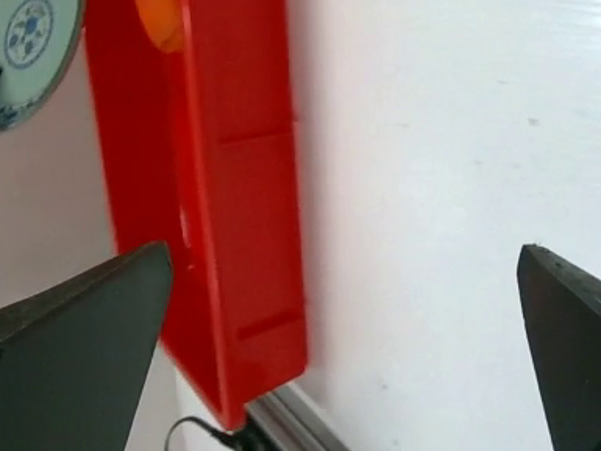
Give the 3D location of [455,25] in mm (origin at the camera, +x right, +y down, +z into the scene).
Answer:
(72, -94, 276)

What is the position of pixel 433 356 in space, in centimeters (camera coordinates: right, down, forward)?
(7.7, 7.5, 35.3)

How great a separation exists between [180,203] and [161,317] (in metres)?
0.540

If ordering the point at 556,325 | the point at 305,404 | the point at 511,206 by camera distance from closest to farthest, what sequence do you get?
the point at 556,325 < the point at 511,206 < the point at 305,404

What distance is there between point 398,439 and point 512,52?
0.266 meters

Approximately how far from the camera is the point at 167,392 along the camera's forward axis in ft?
2.845

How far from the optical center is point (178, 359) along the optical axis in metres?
0.548

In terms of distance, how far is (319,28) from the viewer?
1.233ft

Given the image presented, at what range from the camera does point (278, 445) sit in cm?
56.5

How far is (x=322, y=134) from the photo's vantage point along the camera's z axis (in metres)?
0.403

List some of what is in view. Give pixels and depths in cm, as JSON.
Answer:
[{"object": "bin", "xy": [234, 138], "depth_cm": 40.2}, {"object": "held plate", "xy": [16, 25], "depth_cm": 45.2}]

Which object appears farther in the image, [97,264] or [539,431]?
[97,264]

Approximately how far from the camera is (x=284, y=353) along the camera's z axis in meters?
0.477

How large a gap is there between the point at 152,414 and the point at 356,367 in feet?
1.694

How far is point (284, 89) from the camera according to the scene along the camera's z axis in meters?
0.418

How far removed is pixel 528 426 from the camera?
29.7 cm

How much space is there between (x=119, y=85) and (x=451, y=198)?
1.383 ft

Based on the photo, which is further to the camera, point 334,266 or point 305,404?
point 305,404
